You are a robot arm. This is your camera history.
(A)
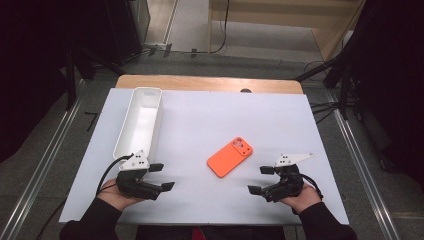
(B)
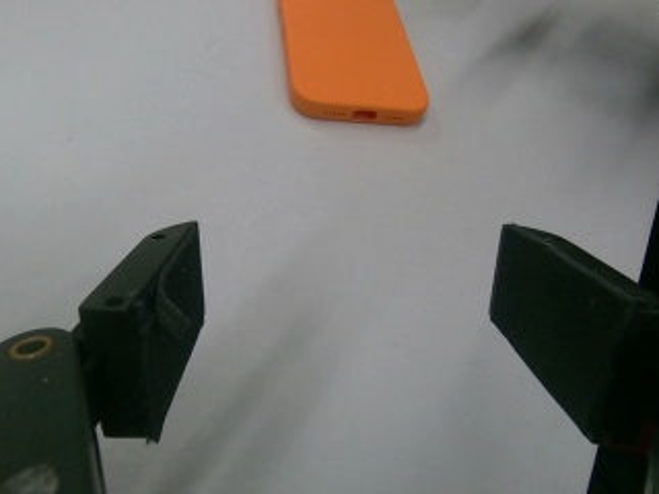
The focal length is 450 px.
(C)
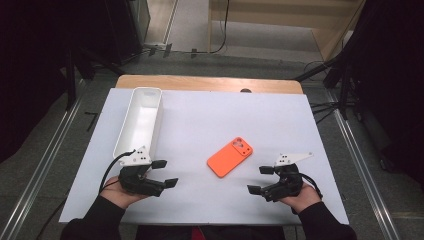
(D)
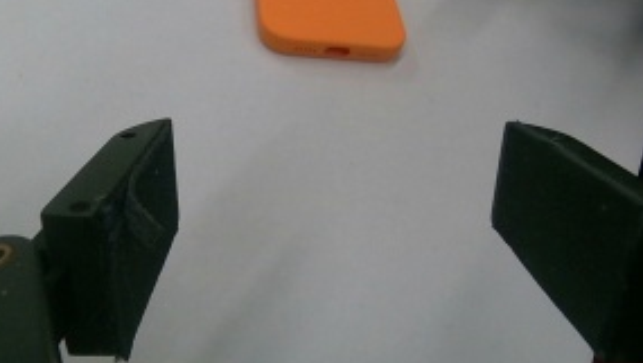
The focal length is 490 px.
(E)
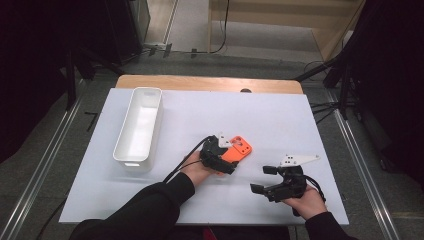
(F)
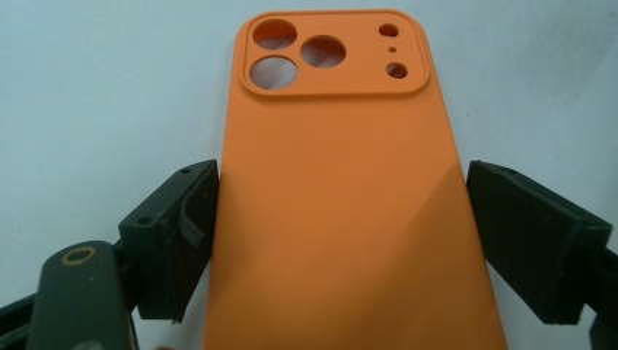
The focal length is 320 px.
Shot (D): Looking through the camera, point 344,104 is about 22.8 centimeters away.
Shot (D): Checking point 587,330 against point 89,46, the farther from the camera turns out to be point 89,46.
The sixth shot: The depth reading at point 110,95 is 12.3 centimeters.
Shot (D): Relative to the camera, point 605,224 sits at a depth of 7.9 centimeters.
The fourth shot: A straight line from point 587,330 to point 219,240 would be 12.5 centimeters long.
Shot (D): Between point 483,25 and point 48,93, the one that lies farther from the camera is point 483,25.
